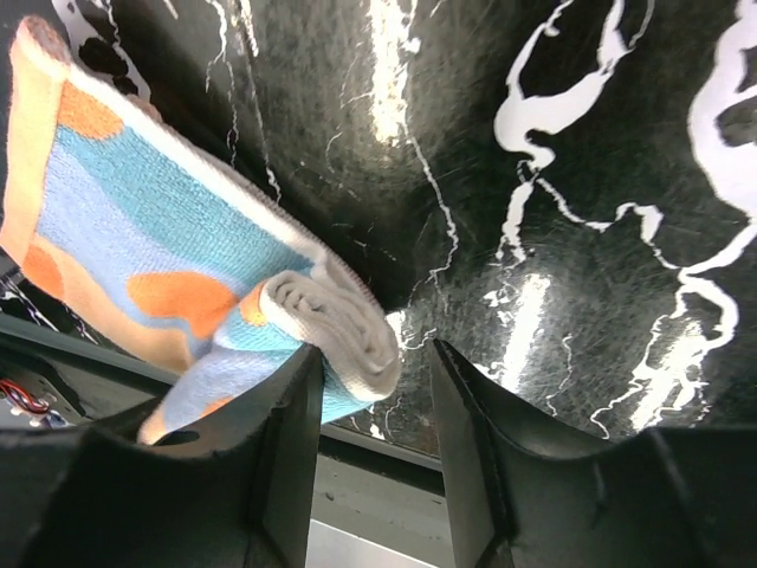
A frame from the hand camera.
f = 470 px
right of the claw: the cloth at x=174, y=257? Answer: no
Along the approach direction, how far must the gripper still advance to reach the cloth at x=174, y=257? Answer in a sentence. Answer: Looking down the gripper's axis, the fingertips are behind the cloth at x=174, y=257 by 3.1 centimeters.
